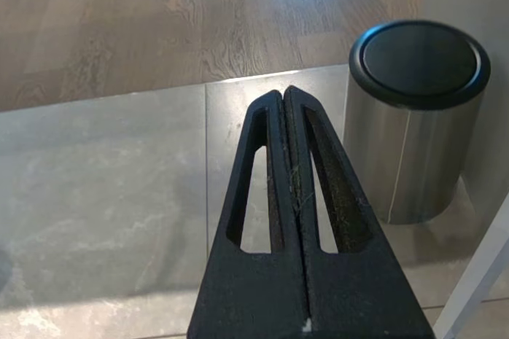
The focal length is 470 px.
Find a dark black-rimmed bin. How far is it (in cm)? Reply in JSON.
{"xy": [417, 62], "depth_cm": 68.5}
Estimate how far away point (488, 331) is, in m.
0.71
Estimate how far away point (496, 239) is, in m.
0.40
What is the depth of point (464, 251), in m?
0.79
